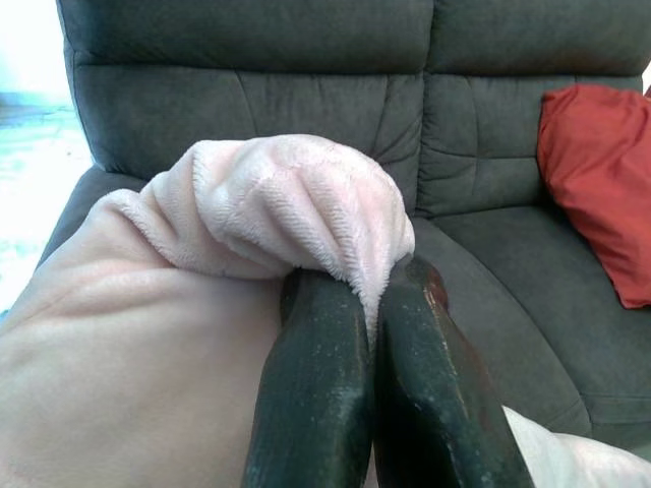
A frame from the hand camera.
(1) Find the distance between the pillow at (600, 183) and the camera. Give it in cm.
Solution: 90.3 cm, roughly.
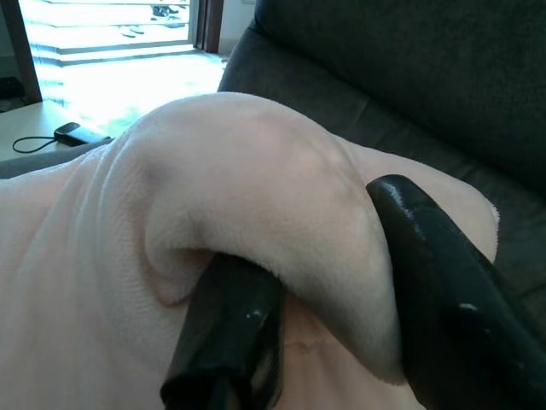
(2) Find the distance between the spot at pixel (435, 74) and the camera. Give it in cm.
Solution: 39.8 cm, roughly.
